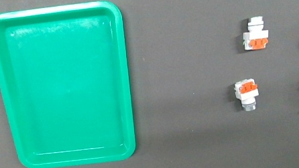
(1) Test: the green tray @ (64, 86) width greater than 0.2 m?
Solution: yes
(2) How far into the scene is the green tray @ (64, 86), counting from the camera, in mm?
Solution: 560
